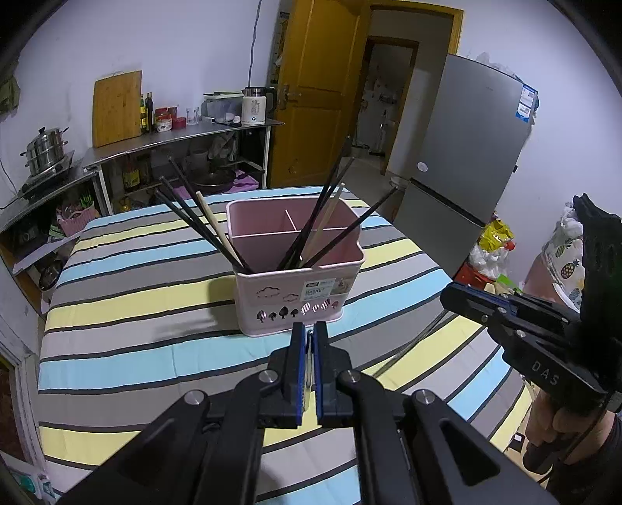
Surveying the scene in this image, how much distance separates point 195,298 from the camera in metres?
0.317

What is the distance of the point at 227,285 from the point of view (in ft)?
1.131

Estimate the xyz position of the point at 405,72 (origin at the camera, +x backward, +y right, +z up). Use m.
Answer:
(-2.306, 1.366, 2.724)

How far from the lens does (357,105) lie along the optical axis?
275.2cm

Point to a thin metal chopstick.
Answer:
(307, 373)

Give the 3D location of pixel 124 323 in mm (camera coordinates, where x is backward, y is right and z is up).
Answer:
(-258, -259, -79)

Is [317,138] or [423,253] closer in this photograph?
[423,253]

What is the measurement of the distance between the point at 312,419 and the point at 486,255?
1.352 metres

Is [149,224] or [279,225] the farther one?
[149,224]

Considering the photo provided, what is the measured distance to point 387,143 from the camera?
3.363m

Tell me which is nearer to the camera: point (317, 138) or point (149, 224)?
point (149, 224)

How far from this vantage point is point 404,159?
2.698 meters

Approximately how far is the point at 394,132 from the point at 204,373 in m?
3.269

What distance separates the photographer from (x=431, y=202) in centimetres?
110.1

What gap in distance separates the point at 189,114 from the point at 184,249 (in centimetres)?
135.8

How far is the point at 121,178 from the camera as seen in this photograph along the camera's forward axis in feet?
3.382

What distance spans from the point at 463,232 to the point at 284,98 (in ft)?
4.457

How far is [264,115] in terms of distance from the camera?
119.6 centimetres
